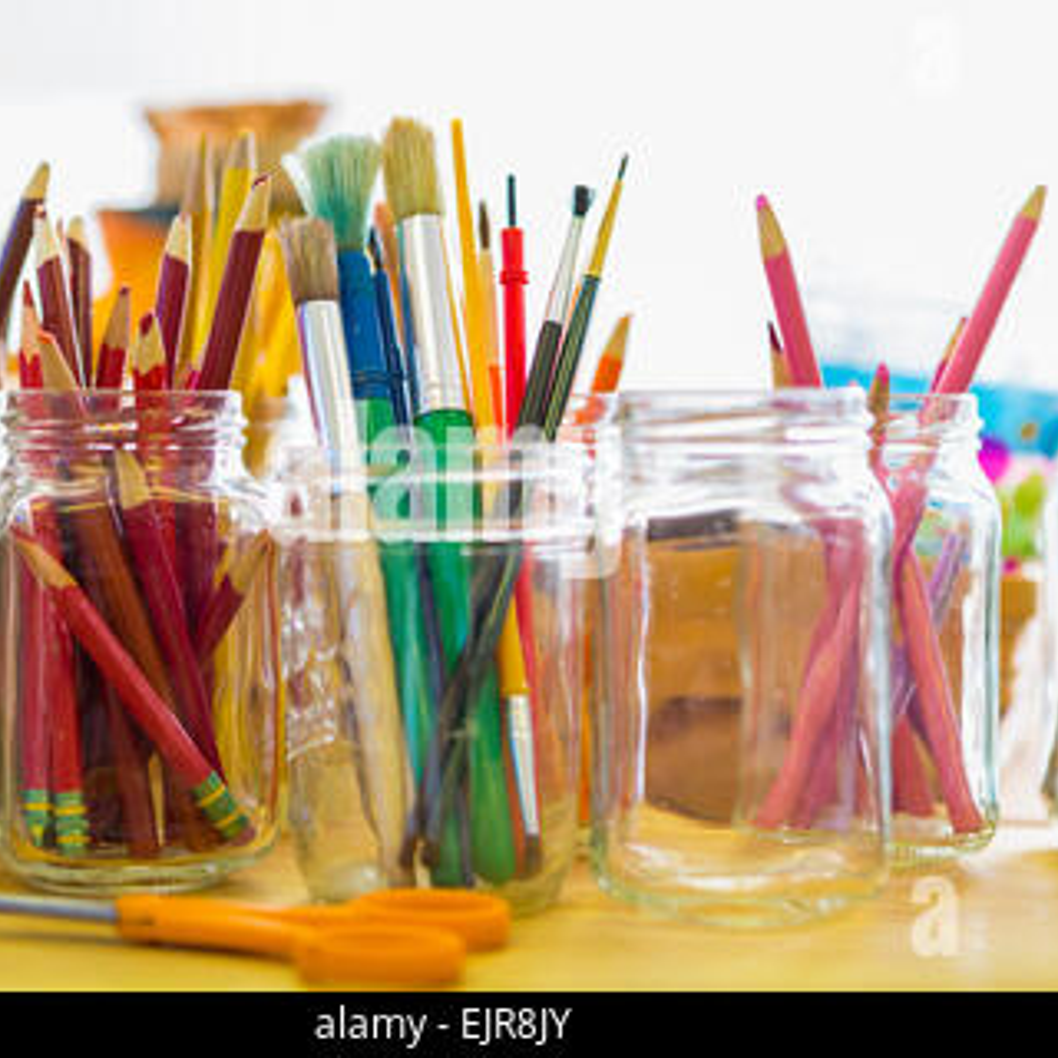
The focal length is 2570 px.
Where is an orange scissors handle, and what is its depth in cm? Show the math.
Pixel: (299, 940)
Edge pixels: (120, 914), (461, 963)
Apparent span = sqrt((461 - 120)^2 + (963 - 914)^2) = 345 px
Actual span ≈ 8.1 cm
Distance from the camera = focal length * actual span / apparent span = 2570 * 8.1 / 345 = 60.3 cm
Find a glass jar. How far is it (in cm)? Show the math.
Pixel: (745, 662)
Edge pixels: (738, 920), (752, 398)
Apparent span = sqrt((752 - 738)^2 + (920 - 398)^2) = 522 px
Actual span ≈ 13.7 cm
Distance from the camera = focal length * actual span / apparent span = 2570 * 13.7 / 522 = 67.5 cm
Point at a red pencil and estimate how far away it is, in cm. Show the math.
Pixel: (61, 652)
Edge pixels: (28, 295), (140, 857)
Apparent span = sqrt((140 - 28)^2 + (857 - 295)^2) = 573 px
Actual span ≈ 15.2 cm
Distance from the camera = focal length * actual span / apparent span = 2570 * 15.2 / 573 = 68.2 cm
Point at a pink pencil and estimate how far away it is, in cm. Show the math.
Pixel: (993, 299)
Edge pixels: (950, 391), (1043, 190)
Apparent span = sqrt((1043 - 950)^2 + (391 - 190)^2) = 221 px
Actual span ≈ 6.3 cm
Distance from the camera = focal length * actual span / apparent span = 2570 * 6.3 / 221 = 73.3 cm
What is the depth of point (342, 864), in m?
0.66
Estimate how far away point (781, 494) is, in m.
0.68
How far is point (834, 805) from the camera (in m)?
0.67
